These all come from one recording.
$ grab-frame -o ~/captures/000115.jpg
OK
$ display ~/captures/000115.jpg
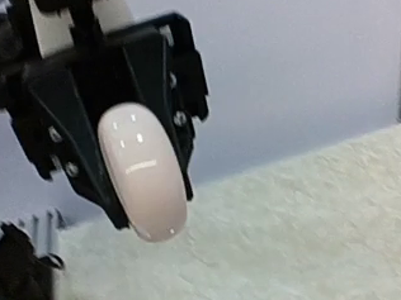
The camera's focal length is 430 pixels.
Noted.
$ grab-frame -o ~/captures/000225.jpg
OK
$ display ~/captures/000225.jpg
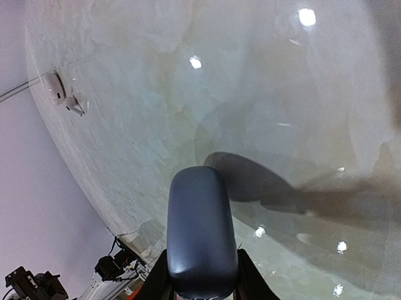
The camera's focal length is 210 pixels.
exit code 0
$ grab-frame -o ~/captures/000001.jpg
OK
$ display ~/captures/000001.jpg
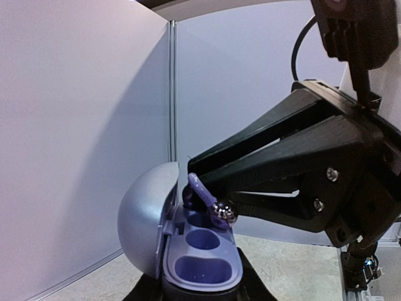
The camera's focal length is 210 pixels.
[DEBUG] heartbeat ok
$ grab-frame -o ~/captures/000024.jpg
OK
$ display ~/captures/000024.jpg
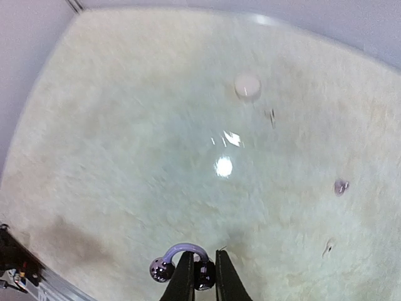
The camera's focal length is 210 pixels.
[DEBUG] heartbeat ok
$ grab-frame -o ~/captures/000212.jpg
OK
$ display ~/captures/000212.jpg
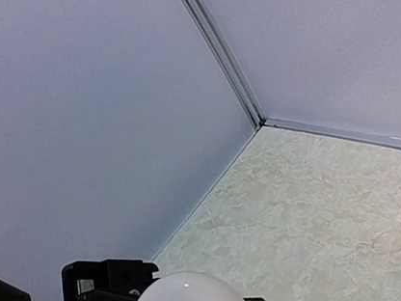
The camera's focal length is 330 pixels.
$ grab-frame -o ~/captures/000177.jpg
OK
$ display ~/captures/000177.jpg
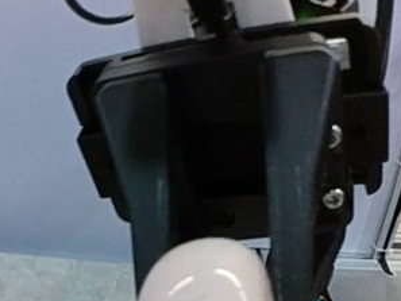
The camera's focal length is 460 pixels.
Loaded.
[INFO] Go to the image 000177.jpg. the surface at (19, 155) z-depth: 29 in
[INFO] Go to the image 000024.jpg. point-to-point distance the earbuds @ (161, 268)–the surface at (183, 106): 13 in
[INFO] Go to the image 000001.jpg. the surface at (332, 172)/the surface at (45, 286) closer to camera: the surface at (332, 172)
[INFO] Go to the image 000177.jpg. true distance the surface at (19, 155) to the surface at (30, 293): 9 in
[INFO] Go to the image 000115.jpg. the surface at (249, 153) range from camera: 31 in
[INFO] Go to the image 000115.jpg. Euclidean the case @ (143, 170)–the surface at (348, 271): 19 in
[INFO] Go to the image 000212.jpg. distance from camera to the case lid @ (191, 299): 4 in
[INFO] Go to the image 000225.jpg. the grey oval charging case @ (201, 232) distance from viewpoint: 3 in
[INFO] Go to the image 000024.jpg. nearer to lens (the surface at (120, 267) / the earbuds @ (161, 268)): the earbuds @ (161, 268)
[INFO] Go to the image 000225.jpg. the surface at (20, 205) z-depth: 24 in
